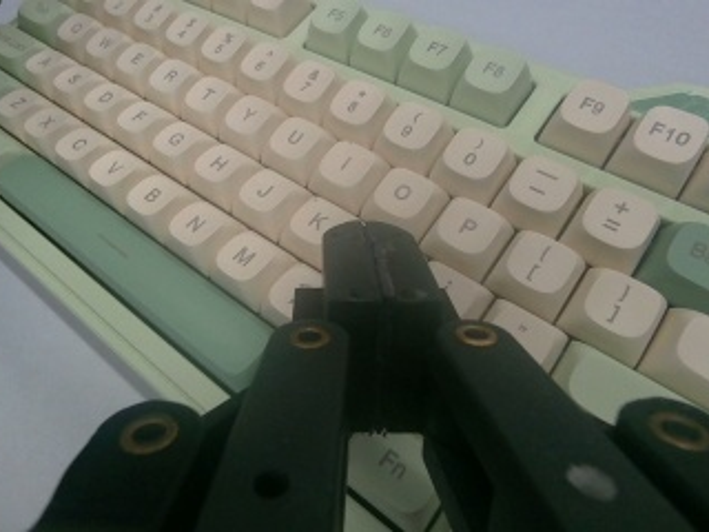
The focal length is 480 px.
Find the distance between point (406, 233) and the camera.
0.106 metres.
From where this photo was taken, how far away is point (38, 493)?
0.128 metres.
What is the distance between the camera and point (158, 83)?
0.160 metres.
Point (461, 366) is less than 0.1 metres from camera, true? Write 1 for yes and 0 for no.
1
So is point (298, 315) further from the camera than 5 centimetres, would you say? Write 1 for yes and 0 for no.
1
